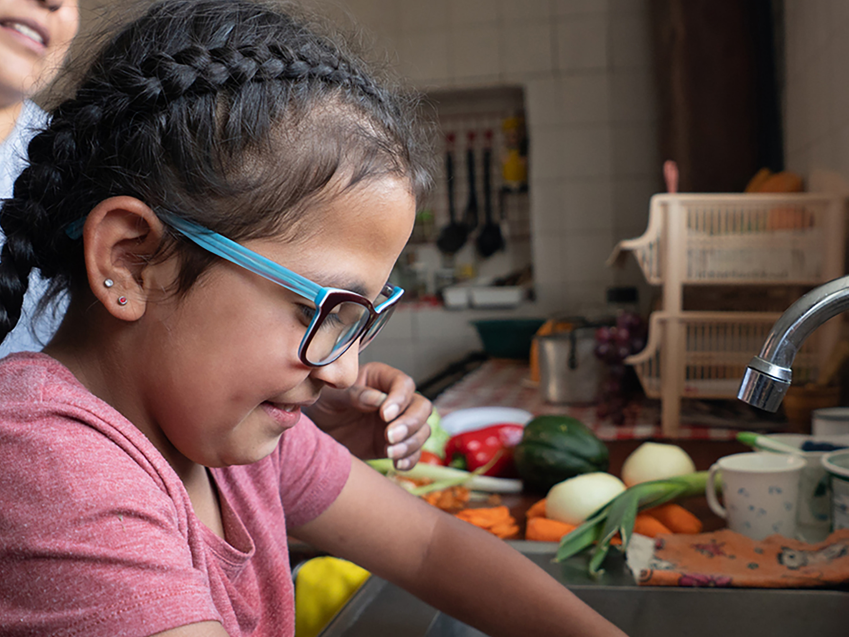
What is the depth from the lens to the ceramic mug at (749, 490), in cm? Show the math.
Edges: (705, 491), (798, 491)
Actual size across the line of sight ≈ 12.5 cm
Apparent size = 798 - 705 = 93 px
Focal length ≈ 1050 px
Distance from the camera = focal length · actual size / apparent size = 1050 · 12.5 / 93 = 141.1 cm
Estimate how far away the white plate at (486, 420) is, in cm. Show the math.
Edges: (440, 424), (529, 412)
Actual size across the line of sight ≈ 18.8 cm
Apparent size = √((529 - 440)² + (424 - 412)²) = 90 px
Distance from the camera = focal length · actual size / apparent size = 1050 · 18.8 / 90 = 219.3 cm
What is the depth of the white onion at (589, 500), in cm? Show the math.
Edges: (549, 518), (608, 473)
Actual size across the line of sight ≈ 10.8 cm
Apparent size = √((608 - 549)² + (518 - 473)²) = 74 px
Distance from the camera = focal length · actual size / apparent size = 1050 · 10.8 / 74 = 153.2 cm
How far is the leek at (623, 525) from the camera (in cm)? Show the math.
Edges: (556, 559), (706, 473)
Actual size across the line of sight ≈ 22.8 cm
Apparent size = √((706 - 556)² + (559 - 473)²) = 173 px
Distance from the camera = focal length · actual size / apparent size = 1050 · 22.8 / 173 = 138.4 cm
